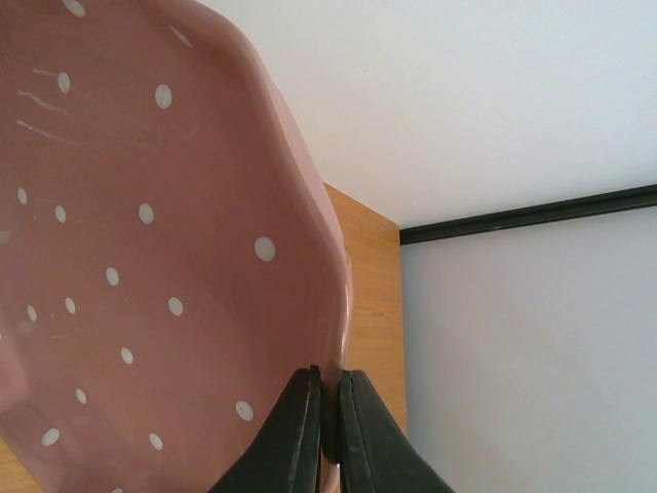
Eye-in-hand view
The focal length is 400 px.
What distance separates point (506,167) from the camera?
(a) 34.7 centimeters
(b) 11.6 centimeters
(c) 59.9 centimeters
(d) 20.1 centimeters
(c)
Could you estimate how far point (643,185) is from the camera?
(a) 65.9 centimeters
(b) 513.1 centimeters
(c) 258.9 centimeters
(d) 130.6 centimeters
(a)
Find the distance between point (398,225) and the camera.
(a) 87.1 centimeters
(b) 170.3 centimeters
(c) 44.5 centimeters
(a)
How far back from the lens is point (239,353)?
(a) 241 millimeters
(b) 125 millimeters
(b)
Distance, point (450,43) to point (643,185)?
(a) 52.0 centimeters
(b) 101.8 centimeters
(a)
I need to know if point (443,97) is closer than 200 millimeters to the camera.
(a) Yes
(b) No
(b)
